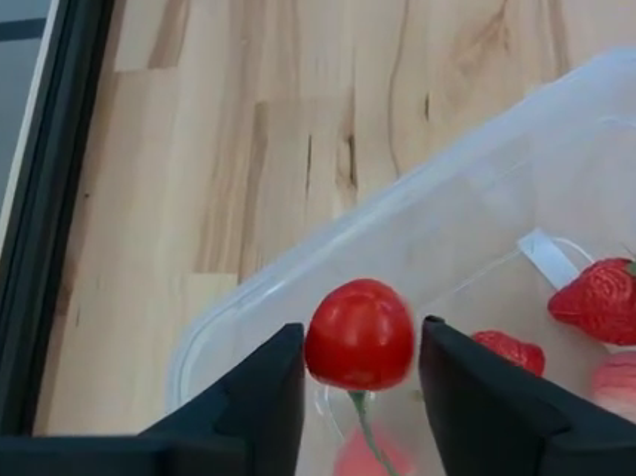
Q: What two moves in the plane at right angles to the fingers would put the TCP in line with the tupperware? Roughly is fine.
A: You'd go 9 cm to the right and 2 cm up.
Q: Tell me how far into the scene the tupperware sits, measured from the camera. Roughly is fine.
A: Roughly 21 cm from the viewpoint.
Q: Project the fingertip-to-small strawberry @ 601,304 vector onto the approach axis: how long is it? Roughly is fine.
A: About 6 cm, forward only.
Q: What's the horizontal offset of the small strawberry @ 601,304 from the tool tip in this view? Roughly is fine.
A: Approximately 9 cm to the right.
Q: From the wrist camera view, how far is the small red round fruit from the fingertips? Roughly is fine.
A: Roughly 1 cm.
